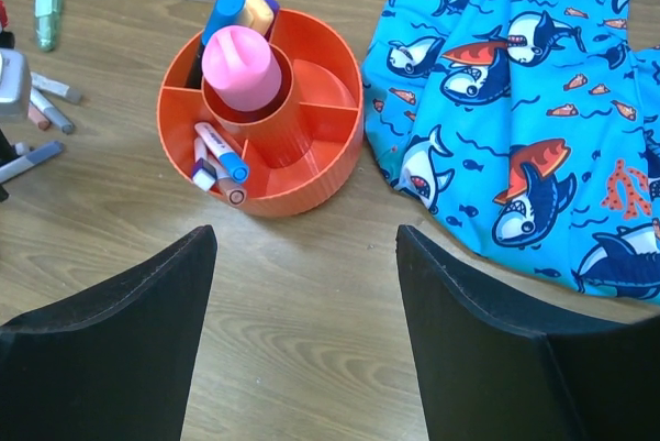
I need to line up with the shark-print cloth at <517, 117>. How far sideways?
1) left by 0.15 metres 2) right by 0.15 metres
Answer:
2
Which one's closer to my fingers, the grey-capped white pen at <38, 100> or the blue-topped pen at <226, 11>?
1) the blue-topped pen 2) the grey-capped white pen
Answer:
1
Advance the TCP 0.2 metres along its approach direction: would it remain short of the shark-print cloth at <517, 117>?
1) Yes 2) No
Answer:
2
